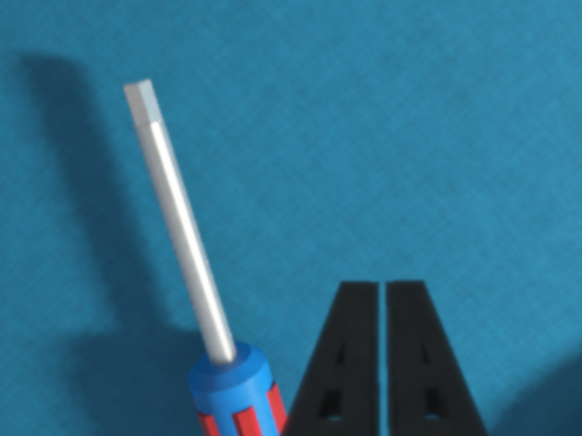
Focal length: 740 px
The camera sees the spot at pixel 53,286 at a depth of 21.0 cm.
The camera depth at the screwdriver at pixel 227,367 is 19.5 cm.
Measured from the camera, the spot at pixel 52,255 is 20.6 cm away.
From the viewpoint of this photo, the spot at pixel 391,156 is 18.5 cm away.
The Euclidean distance from the screwdriver at pixel 227,367 to the spot at pixel 356,119 measures 7.1 cm.
The camera depth at the spot at pixel 119,268 is 20.6 cm.
